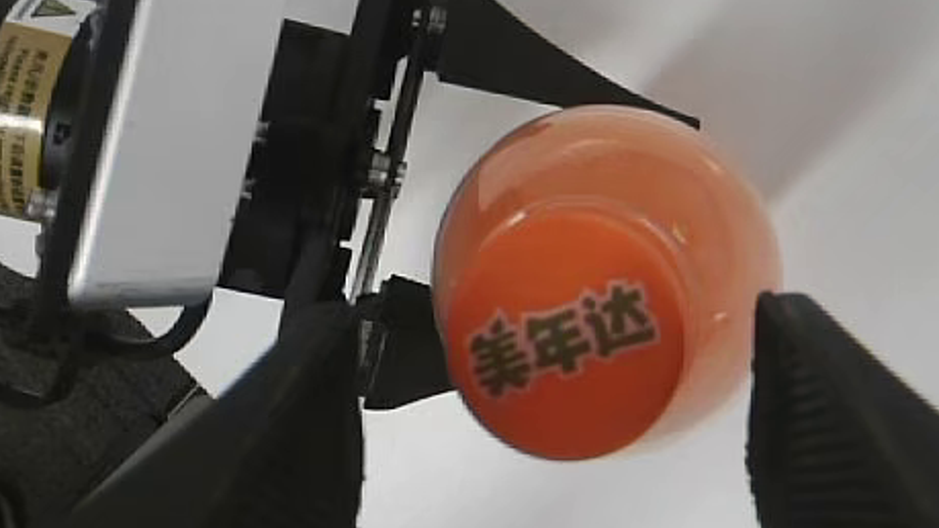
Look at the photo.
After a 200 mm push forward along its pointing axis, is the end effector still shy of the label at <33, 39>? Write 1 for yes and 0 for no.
0

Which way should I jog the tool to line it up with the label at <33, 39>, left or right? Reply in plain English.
Left.

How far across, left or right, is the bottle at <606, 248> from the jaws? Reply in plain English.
6 mm to the right, roughly.

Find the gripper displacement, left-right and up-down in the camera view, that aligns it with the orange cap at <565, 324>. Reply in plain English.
Correction is 1 mm to the right and 8 mm up.

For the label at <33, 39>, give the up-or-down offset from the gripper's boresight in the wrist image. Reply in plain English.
5 mm up in the tool frame.

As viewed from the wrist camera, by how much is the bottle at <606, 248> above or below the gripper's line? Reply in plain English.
You need 15 mm up.

